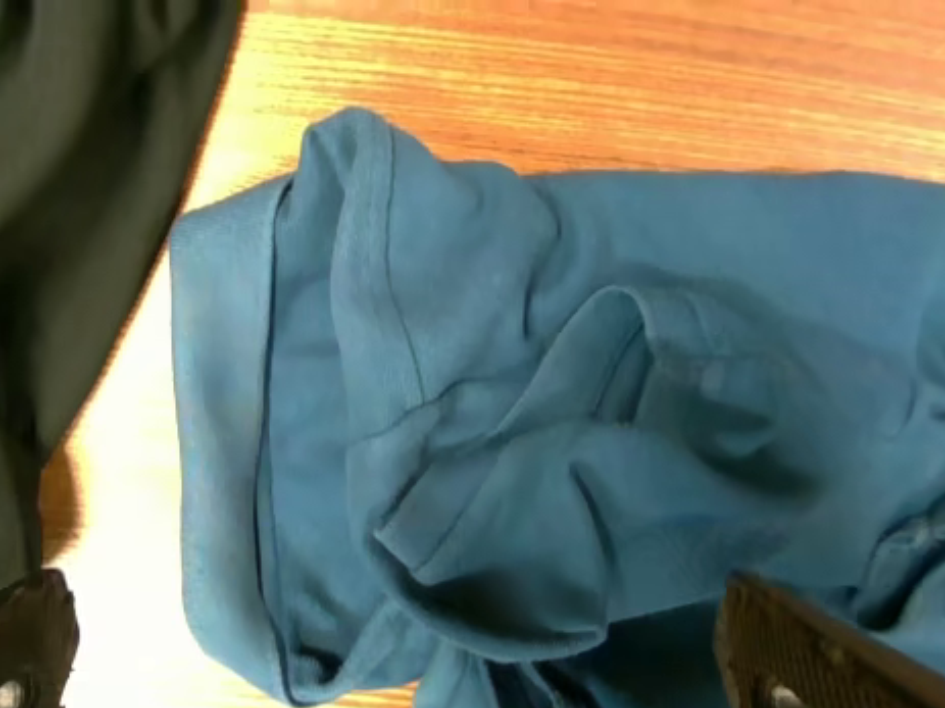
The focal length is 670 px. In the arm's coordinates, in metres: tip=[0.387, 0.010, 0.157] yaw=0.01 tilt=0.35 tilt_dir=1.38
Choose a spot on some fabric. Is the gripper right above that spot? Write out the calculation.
Fabric: at (574, 390)
Spot straight below the gripper: (370, 421)
Gap right in the picture ≈ 0.073 m
Gap up in the picture ≈ 0.010 m
Picture right, in the arm's axes = (cos(yaw), sin(yaw)) = (cos(0.01), sin(0.01)) = (1.000, 0.010)
Picture up, in the arm's axes = (-sin(yaw), cos(yaw)) = (-0.010, 1.000)
Move = gap right · picture right + gap up · picture up = 0.073 · (1.000, 0.010) + 0.010 · (-0.010, 1.000) = (0.073, 0.011) m
Target = tip + move = (0.387, 0.010) + (0.073, 0.011) = (0.460, 0.021) m
Length of the move = √(0.073² + 0.011²) = 0.074 m
Lined up (within 0.02 m)? 0.074 ≥ 0.02, so no
